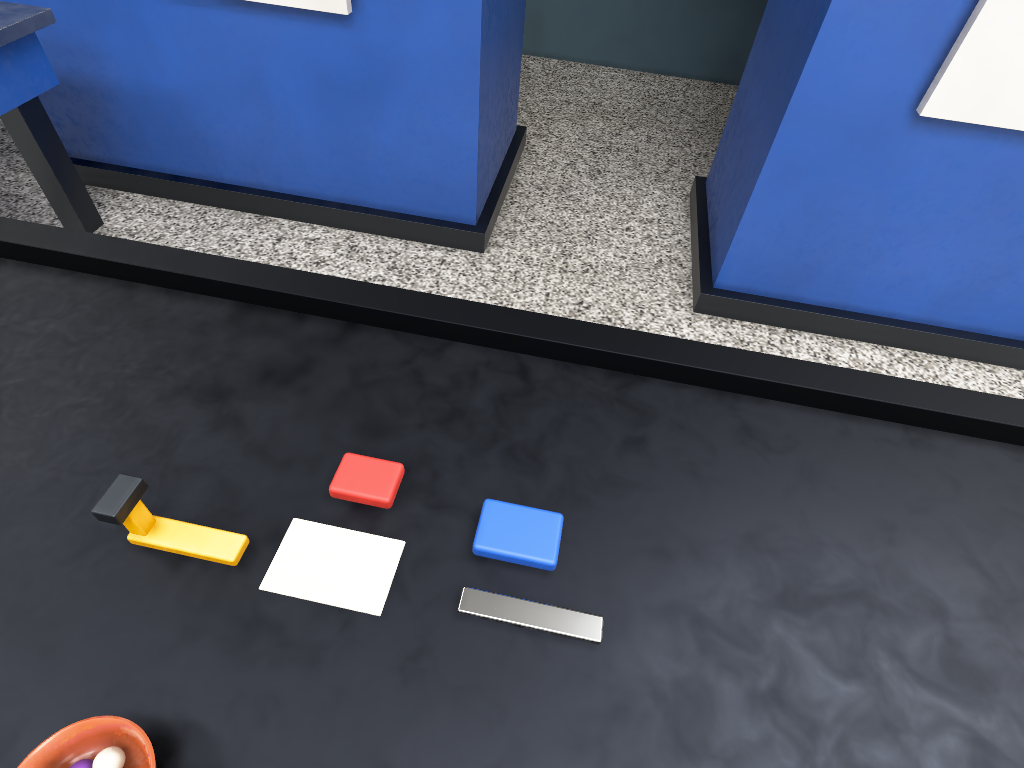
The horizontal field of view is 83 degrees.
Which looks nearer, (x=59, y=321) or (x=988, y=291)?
(x=59, y=321)

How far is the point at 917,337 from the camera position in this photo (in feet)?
7.36

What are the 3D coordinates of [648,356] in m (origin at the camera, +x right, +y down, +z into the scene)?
(0.205, -0.041, 0.876)

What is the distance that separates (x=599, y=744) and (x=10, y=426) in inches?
32.42

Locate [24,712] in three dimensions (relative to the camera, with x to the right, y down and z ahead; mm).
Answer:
(-463, 312, 553)

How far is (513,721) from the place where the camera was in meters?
0.58

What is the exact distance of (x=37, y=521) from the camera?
680 millimetres

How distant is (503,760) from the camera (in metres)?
0.55

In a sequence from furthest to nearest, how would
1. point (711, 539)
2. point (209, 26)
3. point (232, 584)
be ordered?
1. point (209, 26)
2. point (711, 539)
3. point (232, 584)

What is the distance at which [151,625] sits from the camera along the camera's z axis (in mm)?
612

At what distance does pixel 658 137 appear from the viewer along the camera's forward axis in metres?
3.39

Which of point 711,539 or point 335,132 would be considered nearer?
point 711,539

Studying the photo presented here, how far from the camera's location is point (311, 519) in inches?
27.76

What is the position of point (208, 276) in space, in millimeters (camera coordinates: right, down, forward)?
(-484, -171, 929)

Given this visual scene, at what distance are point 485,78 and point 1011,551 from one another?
81.15 inches

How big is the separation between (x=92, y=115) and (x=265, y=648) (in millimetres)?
2761

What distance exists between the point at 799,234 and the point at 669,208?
0.90 metres

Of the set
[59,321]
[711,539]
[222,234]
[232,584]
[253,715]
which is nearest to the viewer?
[253,715]

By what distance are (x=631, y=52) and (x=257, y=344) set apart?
3982mm

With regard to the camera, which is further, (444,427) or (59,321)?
(59,321)

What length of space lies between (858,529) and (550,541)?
40.5cm

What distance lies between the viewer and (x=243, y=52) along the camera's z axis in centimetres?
213.2

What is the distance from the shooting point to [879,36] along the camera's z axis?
161.5 cm
